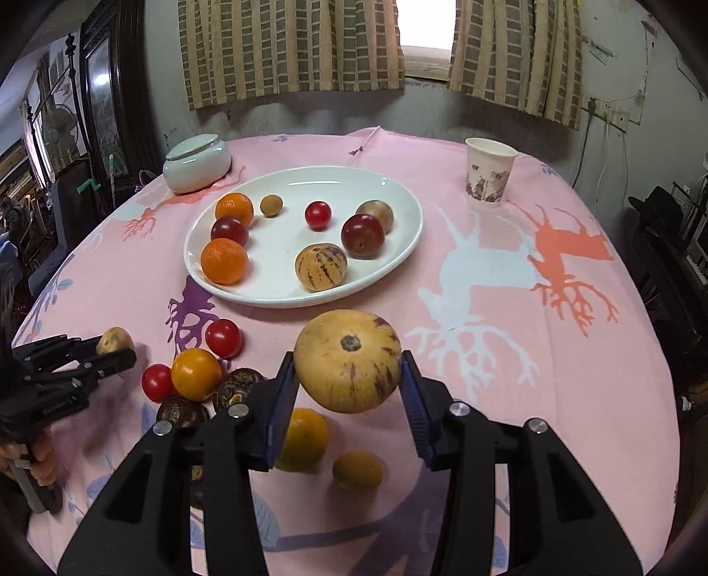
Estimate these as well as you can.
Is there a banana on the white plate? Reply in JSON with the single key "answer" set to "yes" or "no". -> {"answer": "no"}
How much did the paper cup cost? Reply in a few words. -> Can't tell from the photo.
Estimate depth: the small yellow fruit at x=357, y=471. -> Roughly 12.2 cm.
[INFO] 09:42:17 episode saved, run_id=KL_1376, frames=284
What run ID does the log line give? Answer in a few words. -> KL_1376
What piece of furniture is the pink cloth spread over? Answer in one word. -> Table
